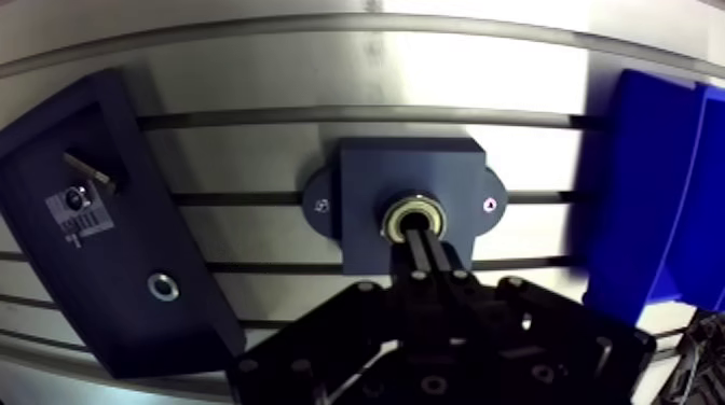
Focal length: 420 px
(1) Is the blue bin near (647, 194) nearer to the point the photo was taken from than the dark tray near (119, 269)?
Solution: yes
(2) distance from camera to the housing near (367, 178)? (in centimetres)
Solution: The camera is 20.8 cm from the housing near (367, 178).
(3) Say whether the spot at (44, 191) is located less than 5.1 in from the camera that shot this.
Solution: no
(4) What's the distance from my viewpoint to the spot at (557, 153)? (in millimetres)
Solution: That's 226 mm.
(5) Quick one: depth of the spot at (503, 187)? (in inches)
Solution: Roughly 9.0 in.
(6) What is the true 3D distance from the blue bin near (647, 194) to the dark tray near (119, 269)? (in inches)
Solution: Around 13.4 in, point to point.
